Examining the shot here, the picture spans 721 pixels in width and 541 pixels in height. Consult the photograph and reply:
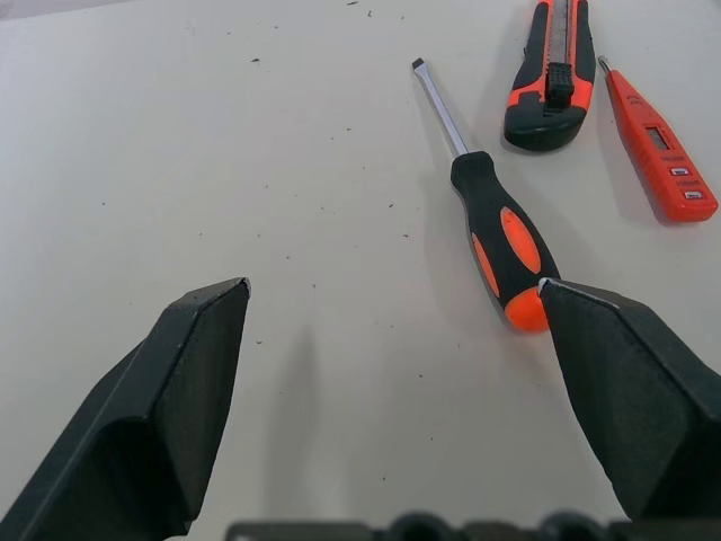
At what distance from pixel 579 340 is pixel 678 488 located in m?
0.03

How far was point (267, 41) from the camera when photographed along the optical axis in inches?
10.73

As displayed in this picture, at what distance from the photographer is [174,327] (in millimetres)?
71

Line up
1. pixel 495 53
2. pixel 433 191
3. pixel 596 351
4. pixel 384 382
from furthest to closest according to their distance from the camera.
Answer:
pixel 495 53, pixel 433 191, pixel 384 382, pixel 596 351

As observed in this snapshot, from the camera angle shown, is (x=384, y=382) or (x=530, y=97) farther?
(x=530, y=97)

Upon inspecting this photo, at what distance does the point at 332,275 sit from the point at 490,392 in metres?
0.07

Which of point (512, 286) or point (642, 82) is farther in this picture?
point (642, 82)

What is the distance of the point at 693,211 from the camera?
167mm

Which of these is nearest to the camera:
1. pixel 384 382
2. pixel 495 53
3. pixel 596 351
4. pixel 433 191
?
pixel 596 351

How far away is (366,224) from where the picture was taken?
186mm

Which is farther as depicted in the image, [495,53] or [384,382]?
[495,53]

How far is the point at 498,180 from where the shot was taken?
18.4 cm

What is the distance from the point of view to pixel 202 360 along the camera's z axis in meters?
0.07

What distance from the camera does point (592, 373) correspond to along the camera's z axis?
0.263 ft

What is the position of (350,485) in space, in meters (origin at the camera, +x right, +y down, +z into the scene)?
(-0.002, 0.066, 0.135)

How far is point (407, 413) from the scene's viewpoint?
14.4cm

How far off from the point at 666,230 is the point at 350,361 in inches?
5.18

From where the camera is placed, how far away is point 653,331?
0.226 ft

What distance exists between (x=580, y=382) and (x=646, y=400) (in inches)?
0.74

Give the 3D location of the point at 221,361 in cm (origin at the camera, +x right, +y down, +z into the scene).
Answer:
(-2.5, 1.7, 8.3)

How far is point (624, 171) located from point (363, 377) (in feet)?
0.46

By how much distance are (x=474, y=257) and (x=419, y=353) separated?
45 millimetres

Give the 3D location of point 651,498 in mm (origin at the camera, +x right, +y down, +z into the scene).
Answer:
(44, 34, 65)
